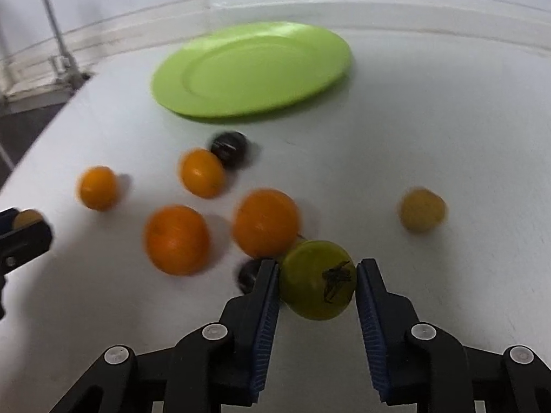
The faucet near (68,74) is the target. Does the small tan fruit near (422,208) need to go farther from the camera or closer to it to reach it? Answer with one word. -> farther
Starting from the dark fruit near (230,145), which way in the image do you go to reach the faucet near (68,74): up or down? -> up
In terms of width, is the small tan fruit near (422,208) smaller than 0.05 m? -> yes
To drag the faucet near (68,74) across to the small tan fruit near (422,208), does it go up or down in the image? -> down
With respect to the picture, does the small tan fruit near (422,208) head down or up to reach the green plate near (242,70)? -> up
